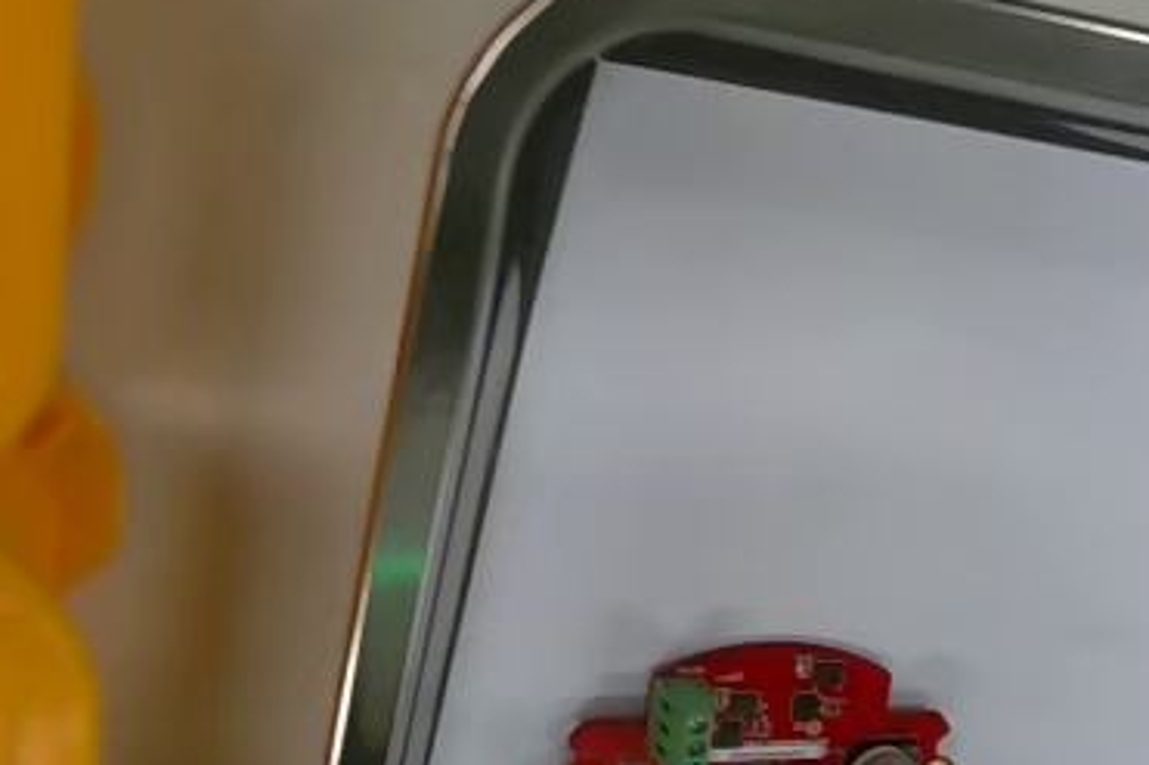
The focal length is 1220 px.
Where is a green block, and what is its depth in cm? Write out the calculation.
Pixel: (682, 716)
Endpoints: (648, 729), (710, 729)
Apparent size = 710 - 648 = 62 px
Actual size ≈ 1.3 cm
Depth = focal length * actual size / apparent size = 1220 * 1.3 / 62 = 25.6 cm
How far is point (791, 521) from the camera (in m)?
0.245
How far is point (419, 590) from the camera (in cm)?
20.7
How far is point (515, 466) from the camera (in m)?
0.229
